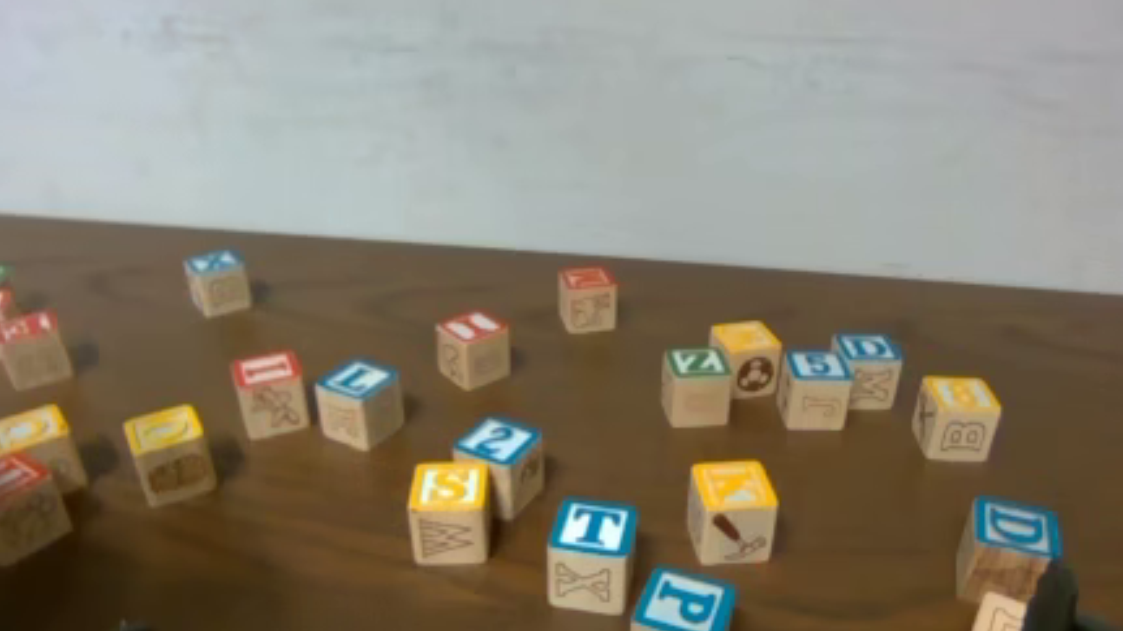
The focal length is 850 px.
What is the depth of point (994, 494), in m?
0.399
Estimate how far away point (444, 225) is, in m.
0.630
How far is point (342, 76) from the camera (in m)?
0.584
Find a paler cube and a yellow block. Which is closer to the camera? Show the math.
Paler cube: pixel (590, 543), depth ≈ 31.4 cm
Yellow block: pixel (452, 483), depth ≈ 34.6 cm
Compare the depths: 31.4 < 34.6
Closer: paler cube
